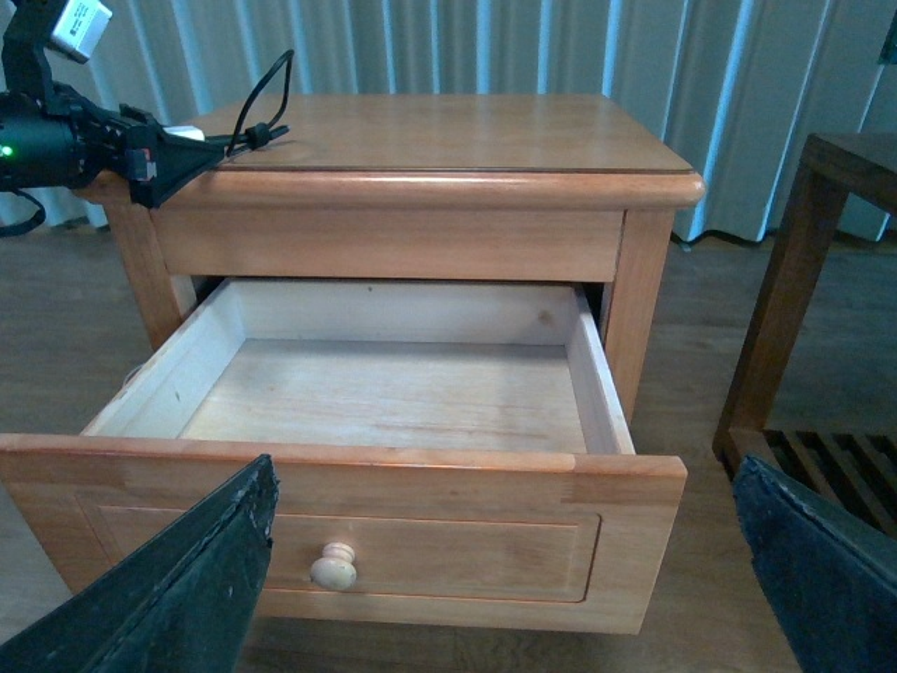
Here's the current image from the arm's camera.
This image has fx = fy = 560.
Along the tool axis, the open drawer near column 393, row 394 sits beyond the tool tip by 337 millimetres.
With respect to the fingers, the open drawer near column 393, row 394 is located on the left.
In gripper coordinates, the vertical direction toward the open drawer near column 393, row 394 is down.
